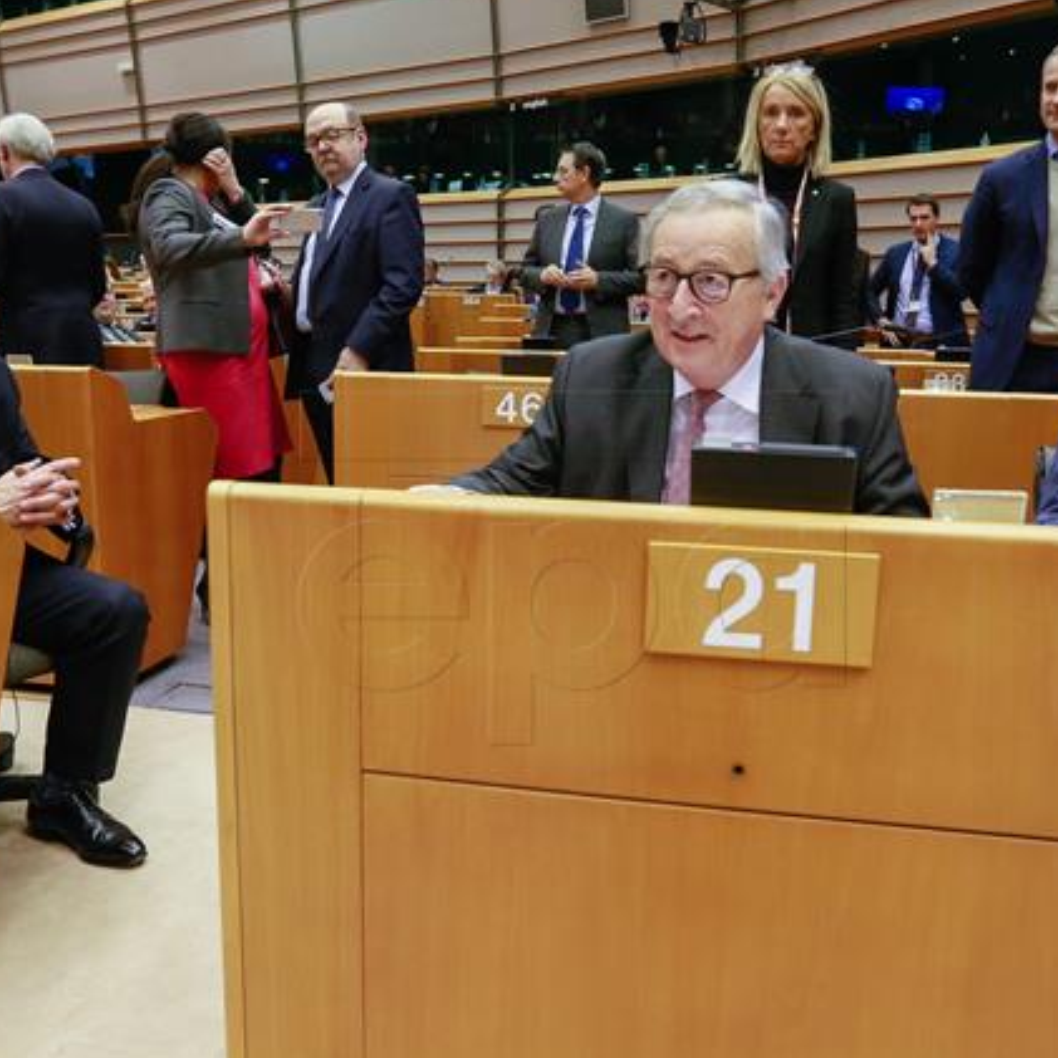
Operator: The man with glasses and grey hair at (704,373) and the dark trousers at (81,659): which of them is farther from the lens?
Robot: The farther one is the dark trousers.
